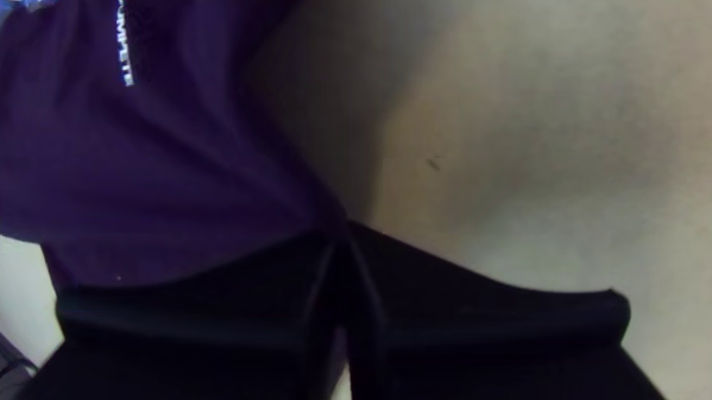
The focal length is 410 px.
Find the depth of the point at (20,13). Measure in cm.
Approx. 13.8 cm.
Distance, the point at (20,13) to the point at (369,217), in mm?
Approx. 197 mm.
